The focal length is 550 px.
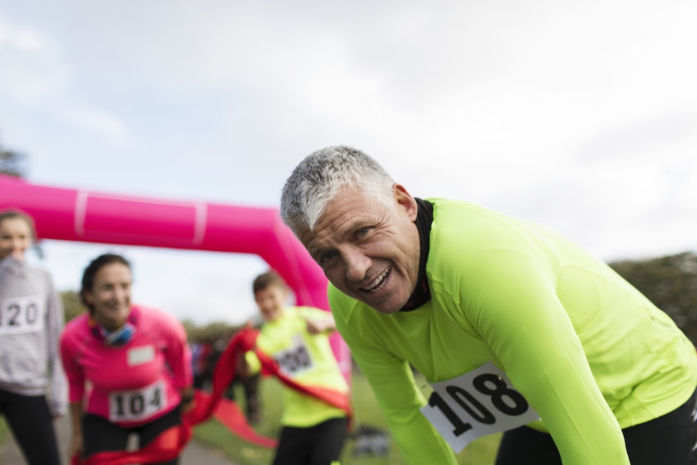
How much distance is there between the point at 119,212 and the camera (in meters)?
6.02

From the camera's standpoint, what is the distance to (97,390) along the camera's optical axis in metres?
3.38

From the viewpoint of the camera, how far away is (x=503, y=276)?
124cm

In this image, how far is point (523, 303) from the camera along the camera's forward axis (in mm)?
1204

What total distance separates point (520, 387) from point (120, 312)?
2.64m

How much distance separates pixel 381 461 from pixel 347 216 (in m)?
4.37

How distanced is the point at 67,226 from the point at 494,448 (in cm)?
496

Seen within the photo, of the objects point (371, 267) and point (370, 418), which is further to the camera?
point (370, 418)

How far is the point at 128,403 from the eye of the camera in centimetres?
333

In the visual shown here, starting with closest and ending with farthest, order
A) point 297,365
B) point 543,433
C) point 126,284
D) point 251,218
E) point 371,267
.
point 371,267
point 543,433
point 126,284
point 297,365
point 251,218

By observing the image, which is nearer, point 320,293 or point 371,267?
point 371,267

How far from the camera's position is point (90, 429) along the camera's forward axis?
10.9 feet

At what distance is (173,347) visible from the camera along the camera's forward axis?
3.51 m

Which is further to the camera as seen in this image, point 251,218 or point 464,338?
point 251,218

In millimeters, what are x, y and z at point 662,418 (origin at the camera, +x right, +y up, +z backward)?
(908, -537, -1589)

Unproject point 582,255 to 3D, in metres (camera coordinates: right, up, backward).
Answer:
(0.71, -0.07, -1.66)

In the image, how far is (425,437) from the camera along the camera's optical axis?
1.94 metres

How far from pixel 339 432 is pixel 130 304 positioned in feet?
5.36

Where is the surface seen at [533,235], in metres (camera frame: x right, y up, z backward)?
(0.49, -0.01, -1.46)

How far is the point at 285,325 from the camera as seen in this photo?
430 cm

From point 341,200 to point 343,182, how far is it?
49 millimetres

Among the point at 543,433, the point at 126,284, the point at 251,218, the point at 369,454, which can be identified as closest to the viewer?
the point at 543,433

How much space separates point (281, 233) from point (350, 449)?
2544 millimetres
